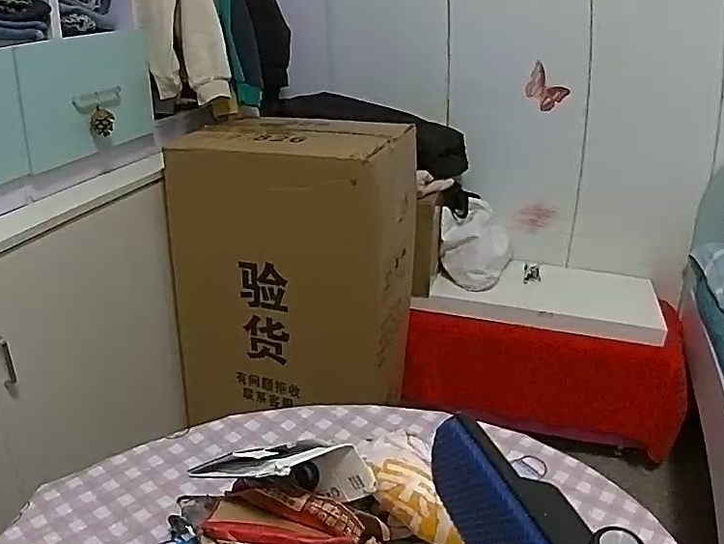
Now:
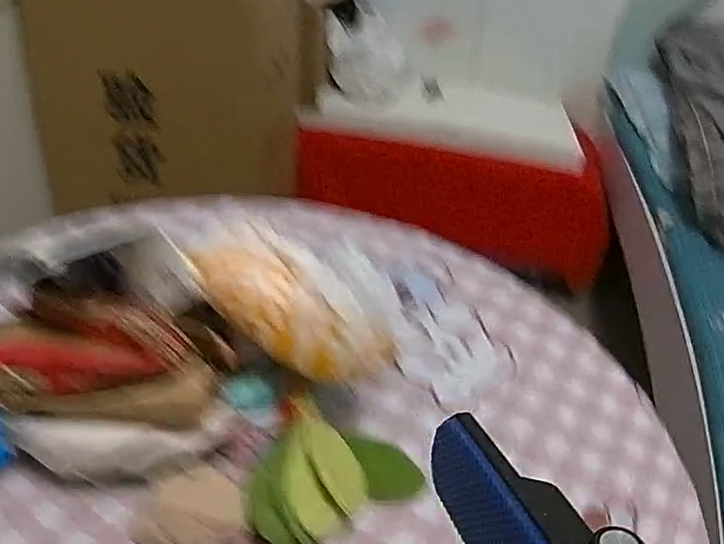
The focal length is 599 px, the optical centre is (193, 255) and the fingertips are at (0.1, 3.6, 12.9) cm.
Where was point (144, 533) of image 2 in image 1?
out of view
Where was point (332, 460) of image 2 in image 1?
out of view
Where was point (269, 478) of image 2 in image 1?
out of view
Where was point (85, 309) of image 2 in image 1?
[287, 498]
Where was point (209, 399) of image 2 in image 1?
out of view
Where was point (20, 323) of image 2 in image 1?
[231, 503]
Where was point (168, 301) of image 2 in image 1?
[349, 495]
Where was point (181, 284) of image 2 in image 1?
[362, 483]
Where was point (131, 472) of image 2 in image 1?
out of view
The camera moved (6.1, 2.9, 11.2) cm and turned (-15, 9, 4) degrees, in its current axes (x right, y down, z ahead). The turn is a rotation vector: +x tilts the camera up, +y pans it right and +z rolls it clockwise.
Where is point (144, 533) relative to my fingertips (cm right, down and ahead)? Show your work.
In image 1: out of view, so can't triangulate
Depth ≈ 25.2 cm
Right of the camera ≈ -2.3 cm
Down from the camera ≈ 12.7 cm
Offset = (right, down, depth) - fingertips = (-2.3, 12.7, 25.2) - (0.1, 3.6, 12.9) = (-2.4, 9.1, 12.3) cm
If I closed now, would that point be between the fingertips? no
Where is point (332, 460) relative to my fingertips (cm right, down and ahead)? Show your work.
In image 1: out of view, so can't triangulate
Depth ≈ 25.9 cm
Right of the camera ≈ 6.4 cm
Down from the camera ≈ 9.4 cm
Offset = (right, down, depth) - fingertips = (6.4, 9.4, 25.9) - (0.1, 3.6, 12.9) = (6.3, 5.8, 13.0) cm
If I closed now, would that point be between the fingertips? no
